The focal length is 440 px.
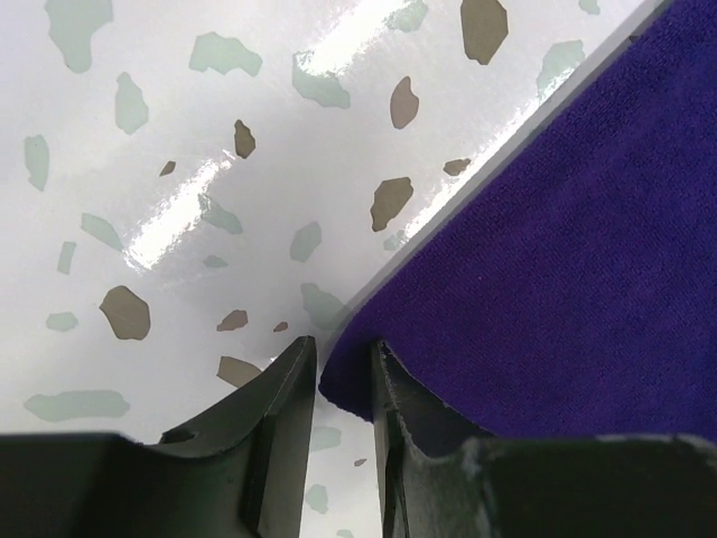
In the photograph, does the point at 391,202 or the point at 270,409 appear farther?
the point at 391,202

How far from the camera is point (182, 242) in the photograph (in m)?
0.13

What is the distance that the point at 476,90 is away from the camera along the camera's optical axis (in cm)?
13.1

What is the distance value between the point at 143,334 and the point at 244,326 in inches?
1.27

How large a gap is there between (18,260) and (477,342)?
0.15 metres

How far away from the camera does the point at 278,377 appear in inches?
4.08

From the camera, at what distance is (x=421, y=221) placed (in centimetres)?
14.3

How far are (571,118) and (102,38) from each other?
0.14m

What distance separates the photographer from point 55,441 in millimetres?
33

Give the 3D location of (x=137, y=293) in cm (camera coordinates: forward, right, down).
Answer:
(13.7, -7.2, 0.6)

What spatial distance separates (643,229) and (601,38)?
0.06 m

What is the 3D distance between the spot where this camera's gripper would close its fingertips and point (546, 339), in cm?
7.7

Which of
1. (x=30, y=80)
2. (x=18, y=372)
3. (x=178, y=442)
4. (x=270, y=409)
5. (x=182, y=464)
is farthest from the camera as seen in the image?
(x=18, y=372)

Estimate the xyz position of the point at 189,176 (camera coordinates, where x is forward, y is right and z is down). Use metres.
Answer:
(0.128, -0.052, -0.028)

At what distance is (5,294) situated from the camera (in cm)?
13.1

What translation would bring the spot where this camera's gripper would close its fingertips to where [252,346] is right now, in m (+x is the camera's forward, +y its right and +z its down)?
(0.001, -0.030, 0.001)

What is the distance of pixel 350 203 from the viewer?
0.450 ft

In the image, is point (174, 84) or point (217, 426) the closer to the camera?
point (217, 426)

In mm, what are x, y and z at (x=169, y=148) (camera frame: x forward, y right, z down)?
(124, -56, -36)

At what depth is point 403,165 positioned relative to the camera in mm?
135

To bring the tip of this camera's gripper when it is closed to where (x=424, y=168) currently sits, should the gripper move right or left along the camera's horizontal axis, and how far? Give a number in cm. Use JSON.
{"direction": "right", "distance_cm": 2.6}

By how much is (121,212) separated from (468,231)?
0.11 m

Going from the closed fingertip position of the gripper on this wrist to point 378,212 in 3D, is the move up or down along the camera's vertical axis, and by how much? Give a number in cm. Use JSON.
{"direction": "up", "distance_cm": 4.4}

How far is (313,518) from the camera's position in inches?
7.03

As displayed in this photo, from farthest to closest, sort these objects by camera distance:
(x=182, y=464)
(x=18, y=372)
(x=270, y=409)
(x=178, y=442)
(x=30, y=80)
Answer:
(x=18, y=372) > (x=30, y=80) > (x=270, y=409) > (x=178, y=442) > (x=182, y=464)

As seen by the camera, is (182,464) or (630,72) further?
(630,72)

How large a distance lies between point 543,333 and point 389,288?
0.206 ft
